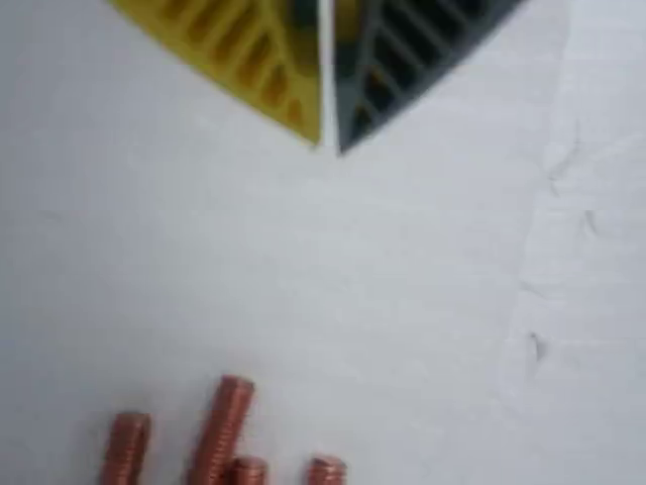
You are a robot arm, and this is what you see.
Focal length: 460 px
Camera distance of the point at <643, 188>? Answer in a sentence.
It's roughly 8.6in from the lens.
